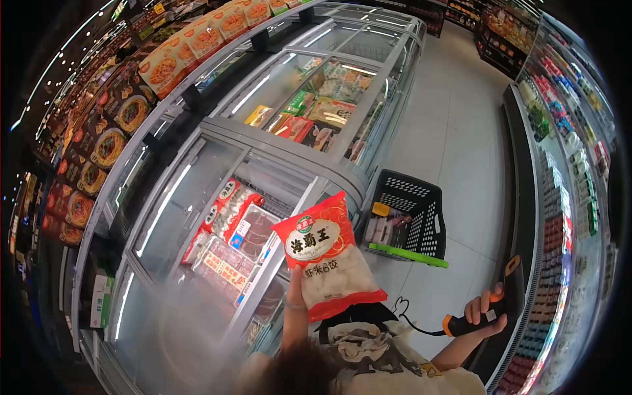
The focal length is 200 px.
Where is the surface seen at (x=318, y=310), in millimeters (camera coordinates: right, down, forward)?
(5, 226, 361)

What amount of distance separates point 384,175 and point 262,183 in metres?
0.656

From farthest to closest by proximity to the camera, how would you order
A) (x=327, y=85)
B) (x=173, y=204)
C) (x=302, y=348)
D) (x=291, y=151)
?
(x=327, y=85) > (x=173, y=204) > (x=291, y=151) > (x=302, y=348)

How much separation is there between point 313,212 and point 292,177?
35.8 centimetres

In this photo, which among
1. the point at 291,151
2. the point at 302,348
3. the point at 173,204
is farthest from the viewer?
the point at 173,204

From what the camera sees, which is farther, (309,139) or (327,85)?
(327,85)

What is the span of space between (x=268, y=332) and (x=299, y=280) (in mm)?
507

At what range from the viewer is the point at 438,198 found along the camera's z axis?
3.238 ft

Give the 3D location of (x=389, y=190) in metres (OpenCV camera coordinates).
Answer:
(0.461, -0.043, 1.208)

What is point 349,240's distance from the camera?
34.8cm

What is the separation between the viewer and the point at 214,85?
895 mm

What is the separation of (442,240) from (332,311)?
2.296 ft

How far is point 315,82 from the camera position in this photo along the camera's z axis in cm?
116.0

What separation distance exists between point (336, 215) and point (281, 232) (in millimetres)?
119

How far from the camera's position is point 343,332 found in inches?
17.26

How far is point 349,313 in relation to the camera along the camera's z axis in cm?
73.9

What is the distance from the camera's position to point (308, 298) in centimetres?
36.5

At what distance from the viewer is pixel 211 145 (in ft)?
2.827

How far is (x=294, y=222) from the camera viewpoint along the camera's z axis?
1.303ft

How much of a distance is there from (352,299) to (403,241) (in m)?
1.086

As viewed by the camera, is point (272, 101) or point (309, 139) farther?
point (272, 101)

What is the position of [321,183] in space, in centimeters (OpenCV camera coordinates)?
(1.8, -4.5, 65.9)
